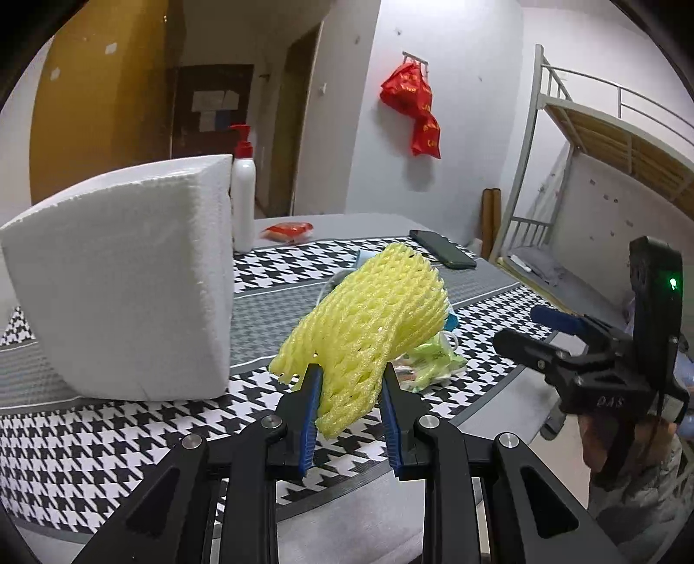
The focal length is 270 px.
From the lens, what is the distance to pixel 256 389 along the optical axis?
198mm

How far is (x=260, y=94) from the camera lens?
2686mm

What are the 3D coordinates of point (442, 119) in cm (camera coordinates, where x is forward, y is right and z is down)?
(138.9, 61.8, -121.2)

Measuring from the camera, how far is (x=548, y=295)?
1.14 meters

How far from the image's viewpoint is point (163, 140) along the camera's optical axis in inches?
84.05

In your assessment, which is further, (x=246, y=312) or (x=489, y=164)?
(x=489, y=164)

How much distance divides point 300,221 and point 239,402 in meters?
0.45

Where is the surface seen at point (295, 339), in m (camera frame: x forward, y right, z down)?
(0.123, -0.025, 0.017)

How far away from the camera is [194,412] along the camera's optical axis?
167 mm

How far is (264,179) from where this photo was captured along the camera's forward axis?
2.82 metres

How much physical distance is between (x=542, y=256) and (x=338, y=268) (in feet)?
5.34

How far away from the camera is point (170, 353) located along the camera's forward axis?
14.7 centimetres

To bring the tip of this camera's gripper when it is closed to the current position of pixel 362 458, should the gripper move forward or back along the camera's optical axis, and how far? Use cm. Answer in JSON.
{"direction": "forward", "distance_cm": 3.2}

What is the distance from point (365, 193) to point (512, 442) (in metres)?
1.56

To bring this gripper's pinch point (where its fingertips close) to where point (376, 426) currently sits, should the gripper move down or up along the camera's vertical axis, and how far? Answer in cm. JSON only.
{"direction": "down", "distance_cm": 6.0}

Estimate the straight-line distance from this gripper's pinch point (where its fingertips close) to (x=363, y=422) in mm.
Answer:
82

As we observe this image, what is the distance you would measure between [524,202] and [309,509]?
2567mm

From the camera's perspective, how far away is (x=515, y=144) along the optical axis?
69.80 inches

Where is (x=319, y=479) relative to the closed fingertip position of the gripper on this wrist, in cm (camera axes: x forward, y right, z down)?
(1.5, -1.9, 8.0)

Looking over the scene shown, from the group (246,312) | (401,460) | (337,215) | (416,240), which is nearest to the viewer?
(401,460)

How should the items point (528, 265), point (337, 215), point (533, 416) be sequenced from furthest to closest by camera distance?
point (528, 265) > point (337, 215) > point (533, 416)

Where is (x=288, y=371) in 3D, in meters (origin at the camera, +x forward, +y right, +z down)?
(0.118, -0.028, 0.032)

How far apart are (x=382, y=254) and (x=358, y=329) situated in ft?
0.21

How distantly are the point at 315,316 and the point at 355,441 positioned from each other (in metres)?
0.11

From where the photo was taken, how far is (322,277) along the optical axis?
362 mm

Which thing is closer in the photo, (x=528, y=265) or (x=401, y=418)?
(x=401, y=418)

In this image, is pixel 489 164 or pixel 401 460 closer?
pixel 401 460
